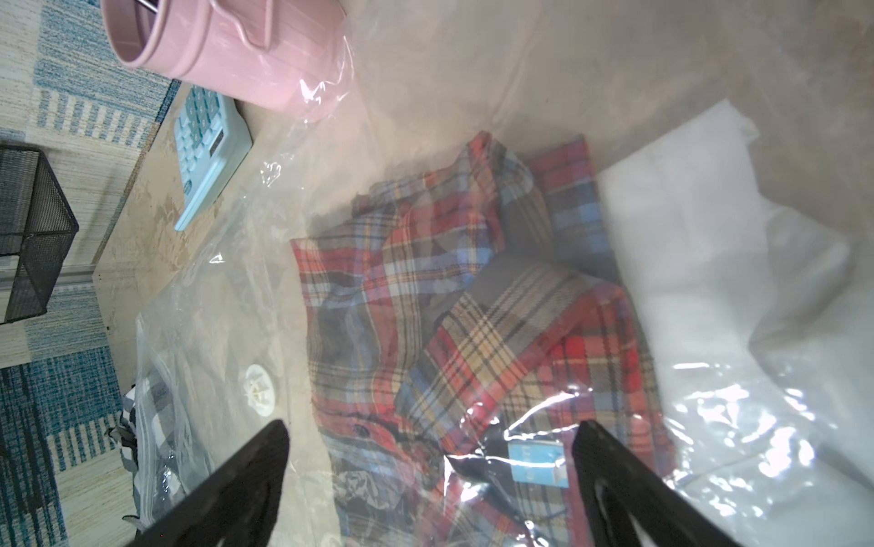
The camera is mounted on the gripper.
(1) What side-to-side motion aligns the claw with the shirt near (475, 340)? [mm]
Solution: Right by 21 mm.
(2) Please tell me the depth of the shirt near (475, 340) as seen from the camera. [mm]
Solution: 158 mm.
